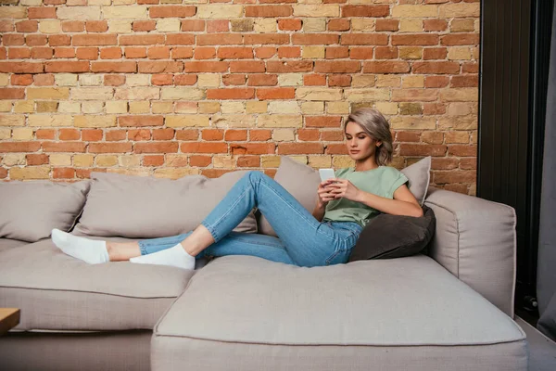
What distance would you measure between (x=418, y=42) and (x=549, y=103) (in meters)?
0.90

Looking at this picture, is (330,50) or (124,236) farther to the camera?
(330,50)

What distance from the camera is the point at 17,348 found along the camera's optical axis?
1.51 m

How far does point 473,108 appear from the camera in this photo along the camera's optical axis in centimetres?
257

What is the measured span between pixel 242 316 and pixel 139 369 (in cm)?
60

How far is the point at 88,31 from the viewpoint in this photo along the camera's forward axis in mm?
2602

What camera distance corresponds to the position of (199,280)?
1.42 metres

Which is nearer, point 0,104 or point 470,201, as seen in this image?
point 470,201

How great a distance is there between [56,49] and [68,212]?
1.07 metres

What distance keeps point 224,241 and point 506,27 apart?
1.98 metres

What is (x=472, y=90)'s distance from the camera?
8.42 ft

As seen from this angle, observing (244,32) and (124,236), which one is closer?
(124,236)

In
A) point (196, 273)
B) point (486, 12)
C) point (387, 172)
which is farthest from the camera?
point (486, 12)

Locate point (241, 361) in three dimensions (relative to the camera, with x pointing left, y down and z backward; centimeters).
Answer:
(9, 44, -108)

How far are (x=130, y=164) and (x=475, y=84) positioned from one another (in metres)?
2.13

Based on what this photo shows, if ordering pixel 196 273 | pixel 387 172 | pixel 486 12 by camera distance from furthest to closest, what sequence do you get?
1. pixel 486 12
2. pixel 387 172
3. pixel 196 273

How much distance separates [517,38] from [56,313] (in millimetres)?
2598

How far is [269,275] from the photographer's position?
56.7 inches

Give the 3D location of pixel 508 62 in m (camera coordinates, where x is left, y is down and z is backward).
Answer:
(-1.30, -0.69, -2.44)

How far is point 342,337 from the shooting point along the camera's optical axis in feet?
3.58

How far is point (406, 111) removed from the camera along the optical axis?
2.58m

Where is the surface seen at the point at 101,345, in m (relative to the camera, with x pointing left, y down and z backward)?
(0.61, 0.55, -1.49)

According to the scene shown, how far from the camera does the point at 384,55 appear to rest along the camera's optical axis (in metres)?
2.57
